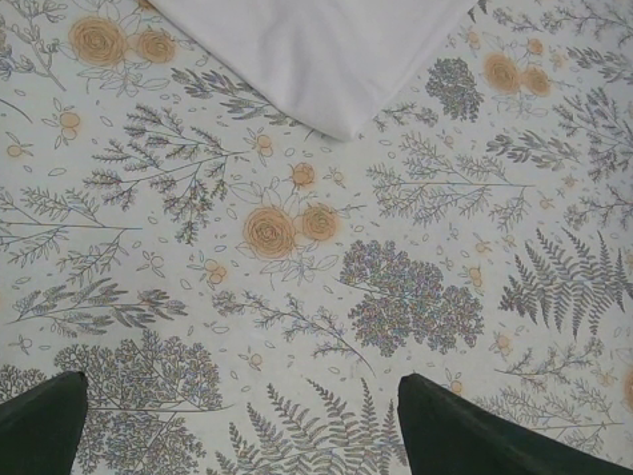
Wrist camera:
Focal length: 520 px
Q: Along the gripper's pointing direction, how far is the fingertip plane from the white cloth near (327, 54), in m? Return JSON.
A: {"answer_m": 0.327}
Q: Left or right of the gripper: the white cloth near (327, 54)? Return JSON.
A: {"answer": "right"}
